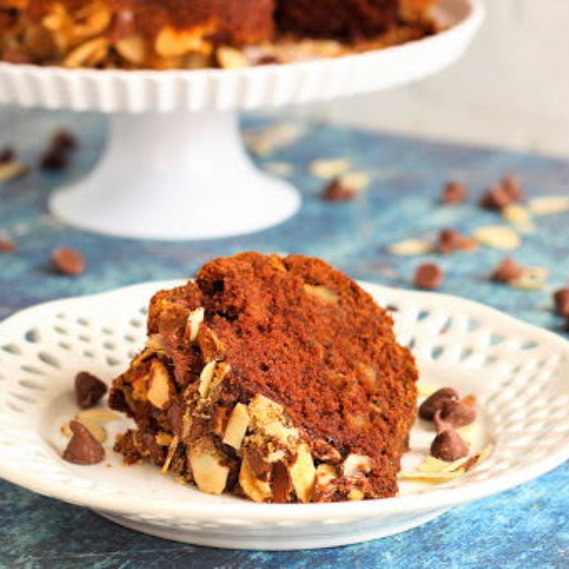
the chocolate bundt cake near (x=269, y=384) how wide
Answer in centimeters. 8.3 cm.
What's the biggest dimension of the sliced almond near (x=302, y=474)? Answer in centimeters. 1.7 cm.
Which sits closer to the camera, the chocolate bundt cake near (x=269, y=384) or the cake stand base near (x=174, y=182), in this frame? The chocolate bundt cake.
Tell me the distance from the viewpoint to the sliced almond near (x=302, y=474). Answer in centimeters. 48.4 cm.
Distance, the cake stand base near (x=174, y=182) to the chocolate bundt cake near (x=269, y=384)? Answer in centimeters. 29.5 cm.
